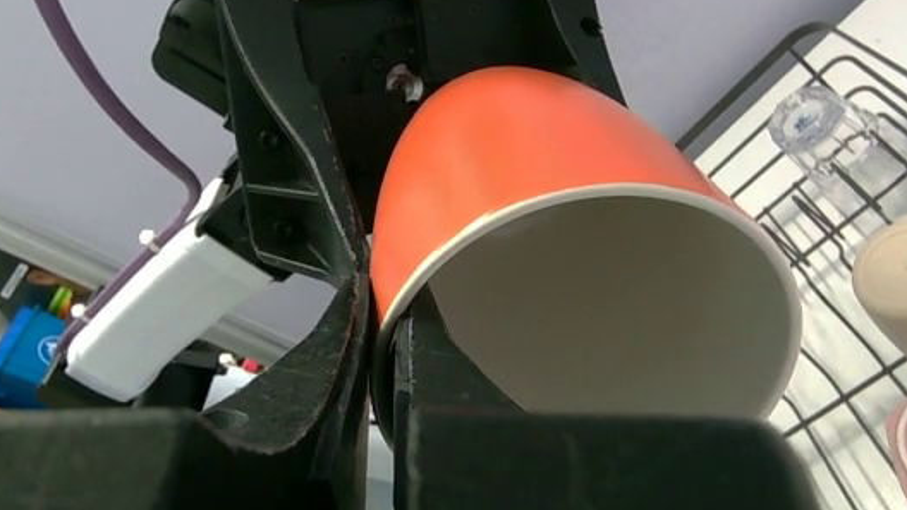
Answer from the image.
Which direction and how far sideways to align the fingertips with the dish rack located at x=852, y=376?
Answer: Right by 296 millimetres.
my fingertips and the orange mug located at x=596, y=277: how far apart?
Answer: Approx. 57 millimetres.
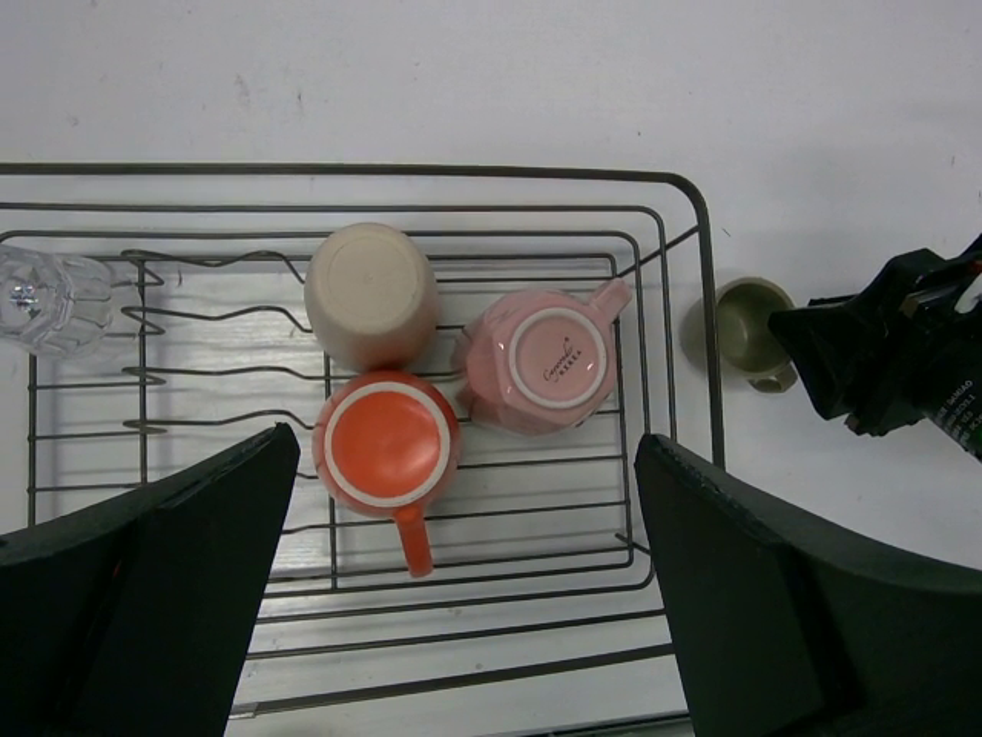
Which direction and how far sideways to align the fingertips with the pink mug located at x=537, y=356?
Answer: Right by 27 millimetres.
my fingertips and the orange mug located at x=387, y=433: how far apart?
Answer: Approx. 134 millimetres.
